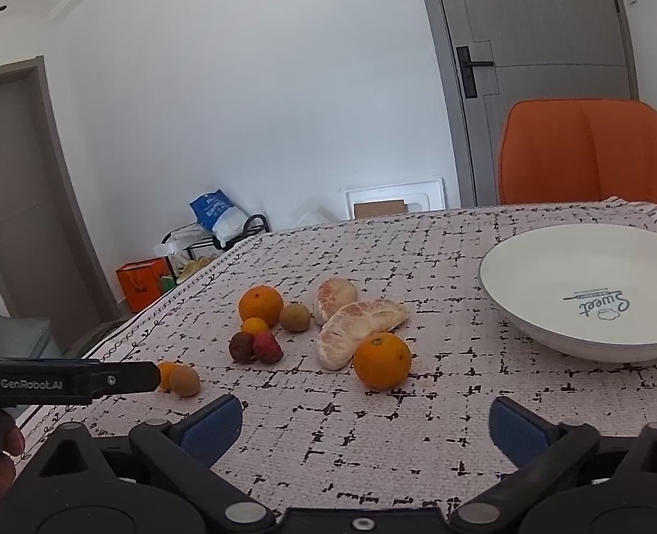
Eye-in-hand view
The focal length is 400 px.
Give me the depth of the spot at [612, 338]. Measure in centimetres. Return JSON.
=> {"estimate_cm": 22.1}
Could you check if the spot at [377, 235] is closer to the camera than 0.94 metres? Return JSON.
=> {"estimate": true}
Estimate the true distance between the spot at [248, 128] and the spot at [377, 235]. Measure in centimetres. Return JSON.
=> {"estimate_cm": 164.1}
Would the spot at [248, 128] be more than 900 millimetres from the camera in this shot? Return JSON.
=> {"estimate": true}
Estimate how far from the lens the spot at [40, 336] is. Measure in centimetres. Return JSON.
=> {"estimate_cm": 128.2}
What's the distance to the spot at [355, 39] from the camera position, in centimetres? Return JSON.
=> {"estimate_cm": 159.5}
